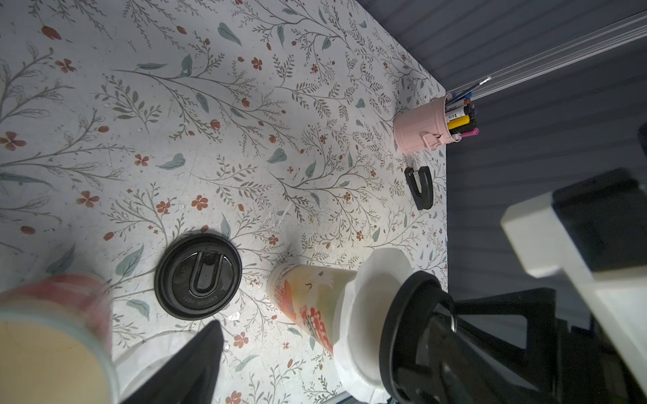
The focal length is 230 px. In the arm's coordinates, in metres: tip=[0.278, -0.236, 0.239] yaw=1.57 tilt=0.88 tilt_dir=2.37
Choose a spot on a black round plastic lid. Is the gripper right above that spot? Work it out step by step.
Black round plastic lid: at (198, 274)
Going straight down, the gripper lands at: (203, 269)
Error right in the image ≈ -0.004 m
Error up in the image ≈ -0.005 m
Image right, in the arm's axes = (cos(yaw), sin(yaw)) = (cos(1.57), sin(1.57)) = (0.001, 1.000)
Image up, in the arm's axes = (-sin(yaw), cos(yaw)) = (-1.000, 0.001)
Move = error right × image right + error up × image up = -0.004 × (0.001, 1.000) + (-0.005) × (-1.000, 0.001) = (0.005, -0.004) m
Target = tip + move = (0.278, -0.236) + (0.005, -0.004) = (0.283, -0.240) m
Length of the move = √(0.005² + (-0.004)²) = 0.006 m
Lined up (within 0.02 m)? 0.006 < 0.02, so yes
